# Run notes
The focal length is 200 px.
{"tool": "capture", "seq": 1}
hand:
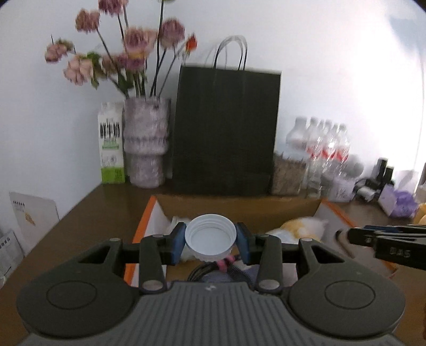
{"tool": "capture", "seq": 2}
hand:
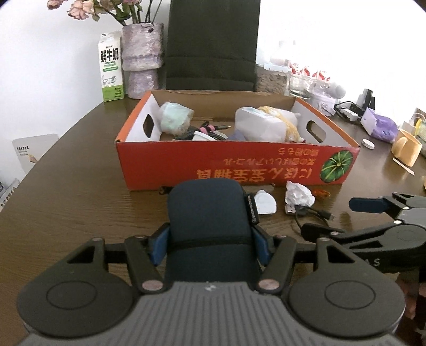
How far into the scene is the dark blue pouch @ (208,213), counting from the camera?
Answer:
14.0 cm
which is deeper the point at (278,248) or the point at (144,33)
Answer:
the point at (144,33)
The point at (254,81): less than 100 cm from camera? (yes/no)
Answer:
yes
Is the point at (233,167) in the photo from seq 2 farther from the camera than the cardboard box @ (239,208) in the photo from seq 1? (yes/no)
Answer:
no
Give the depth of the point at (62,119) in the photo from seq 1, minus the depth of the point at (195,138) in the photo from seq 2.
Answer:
26.7 cm
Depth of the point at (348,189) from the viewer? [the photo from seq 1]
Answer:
50.1 cm
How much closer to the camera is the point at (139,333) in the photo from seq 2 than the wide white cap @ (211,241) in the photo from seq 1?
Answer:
8.9 cm
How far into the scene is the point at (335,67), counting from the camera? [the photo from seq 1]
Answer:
49.8 cm
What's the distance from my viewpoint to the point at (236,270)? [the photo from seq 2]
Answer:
11.1 cm
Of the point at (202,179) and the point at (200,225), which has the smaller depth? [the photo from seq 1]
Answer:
the point at (200,225)
